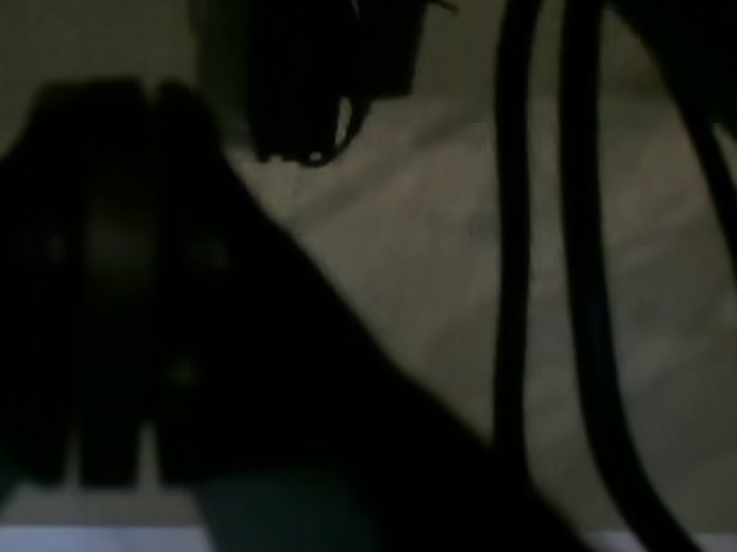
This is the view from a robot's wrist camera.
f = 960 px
camera-to-pixel (646, 234) distance: 98.3 centimeters.
est. distance pixel (662, 343) to pixel (217, 9): 60.8 centimeters.
pixel (435, 169) depth value: 86.1 centimeters.
pixel (662, 343) observed depth: 108.5 centimeters.
direct distance pixel (408, 69)–pixel (646, 234): 37.1 centimeters.
larger camera distance pixel (375, 225) or pixel (217, 9): Pixel (375, 225).
pixel (408, 69) distance from viewpoint: 70.1 centimeters.
